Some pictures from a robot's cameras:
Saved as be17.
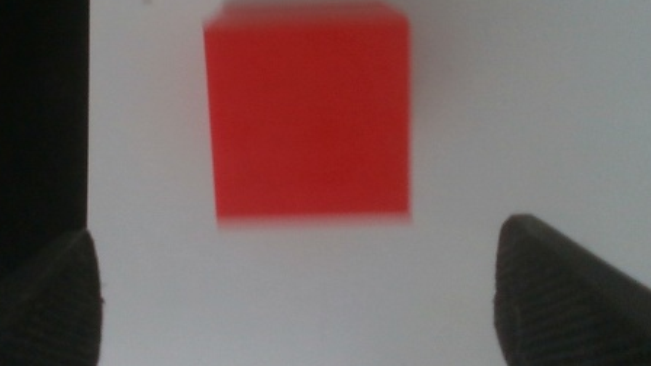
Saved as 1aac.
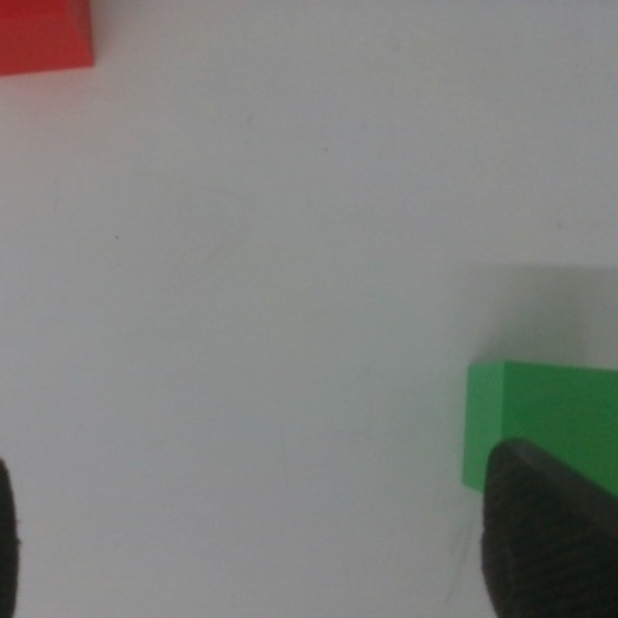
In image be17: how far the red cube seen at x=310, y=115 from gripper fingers 2.0 in.
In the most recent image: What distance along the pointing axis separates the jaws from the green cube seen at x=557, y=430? 5.7 in.
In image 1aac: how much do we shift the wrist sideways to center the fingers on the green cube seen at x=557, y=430 4.5 in to the right.
